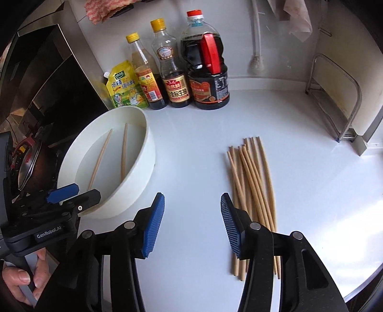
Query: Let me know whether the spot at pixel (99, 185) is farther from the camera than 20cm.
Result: Yes
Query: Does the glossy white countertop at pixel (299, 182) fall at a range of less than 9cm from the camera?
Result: No
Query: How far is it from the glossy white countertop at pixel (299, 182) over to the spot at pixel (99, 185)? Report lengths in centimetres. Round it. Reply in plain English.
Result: The vector from the glossy white countertop at pixel (299, 182) to the spot at pixel (99, 185) has a length of 42cm.
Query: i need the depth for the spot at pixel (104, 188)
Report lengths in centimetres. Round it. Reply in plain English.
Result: The camera is separated from the spot at pixel (104, 188) by 28cm.
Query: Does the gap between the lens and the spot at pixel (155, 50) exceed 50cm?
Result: No
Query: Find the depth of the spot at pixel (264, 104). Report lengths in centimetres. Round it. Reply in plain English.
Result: The photo places the spot at pixel (264, 104) at a depth of 35cm.
